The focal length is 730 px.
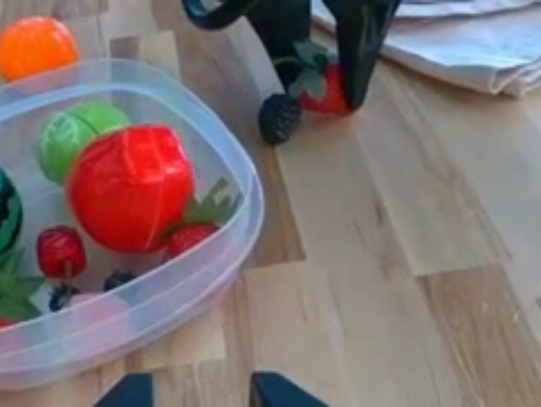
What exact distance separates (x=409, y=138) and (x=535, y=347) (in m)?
0.140

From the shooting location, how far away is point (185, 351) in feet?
0.983

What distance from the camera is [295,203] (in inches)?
14.52

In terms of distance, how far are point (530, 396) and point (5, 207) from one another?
8.72 inches

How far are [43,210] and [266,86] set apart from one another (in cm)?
15.8

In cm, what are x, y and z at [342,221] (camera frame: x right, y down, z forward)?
(3.2, 0.9, 35.8)

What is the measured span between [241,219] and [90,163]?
0.070 meters

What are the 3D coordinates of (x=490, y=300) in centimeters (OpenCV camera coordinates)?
(8.9, 4.1, 32.0)

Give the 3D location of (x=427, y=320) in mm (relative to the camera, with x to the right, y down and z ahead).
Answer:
(63, 49, 313)

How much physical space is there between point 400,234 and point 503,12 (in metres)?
0.203

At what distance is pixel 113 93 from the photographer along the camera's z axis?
0.375m

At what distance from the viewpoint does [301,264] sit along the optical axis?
337 mm

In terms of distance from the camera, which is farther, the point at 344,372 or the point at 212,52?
the point at 212,52

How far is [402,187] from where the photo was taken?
1.231 feet

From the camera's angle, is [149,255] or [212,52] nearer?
[149,255]

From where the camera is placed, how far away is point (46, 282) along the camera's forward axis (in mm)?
310

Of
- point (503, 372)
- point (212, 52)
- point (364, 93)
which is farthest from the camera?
point (212, 52)

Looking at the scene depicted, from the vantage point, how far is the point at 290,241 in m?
0.348

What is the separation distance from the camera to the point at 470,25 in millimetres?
476

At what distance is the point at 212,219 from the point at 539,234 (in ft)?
0.483

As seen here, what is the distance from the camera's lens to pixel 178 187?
312mm

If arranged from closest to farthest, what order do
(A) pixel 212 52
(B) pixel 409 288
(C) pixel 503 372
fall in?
1. (C) pixel 503 372
2. (B) pixel 409 288
3. (A) pixel 212 52

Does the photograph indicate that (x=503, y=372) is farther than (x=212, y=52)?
No
